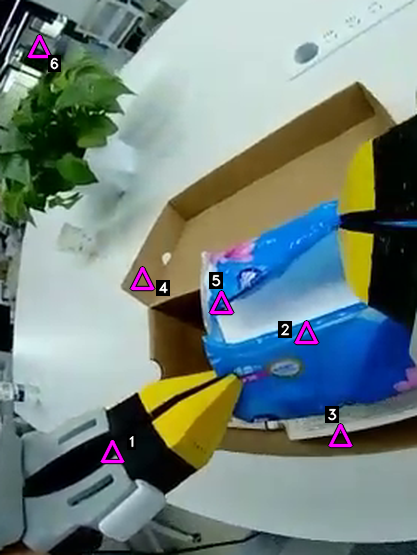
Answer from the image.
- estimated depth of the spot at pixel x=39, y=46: 3.937 meters
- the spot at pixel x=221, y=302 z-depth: 0.157 meters
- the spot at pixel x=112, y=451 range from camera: 0.128 meters
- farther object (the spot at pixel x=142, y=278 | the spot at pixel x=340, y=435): The spot at pixel x=142, y=278
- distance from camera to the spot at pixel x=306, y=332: 0.133 meters
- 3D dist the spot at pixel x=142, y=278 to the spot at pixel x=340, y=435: 0.270 meters
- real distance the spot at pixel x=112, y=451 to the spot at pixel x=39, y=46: 6.384 meters
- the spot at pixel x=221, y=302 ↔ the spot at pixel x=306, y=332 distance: 0.045 meters
